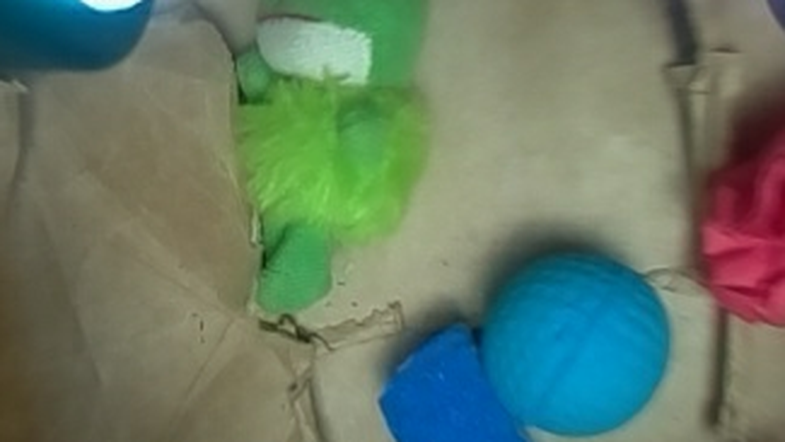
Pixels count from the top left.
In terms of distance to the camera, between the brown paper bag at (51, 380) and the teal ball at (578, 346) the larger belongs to the brown paper bag.
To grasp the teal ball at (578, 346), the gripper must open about 38 mm.
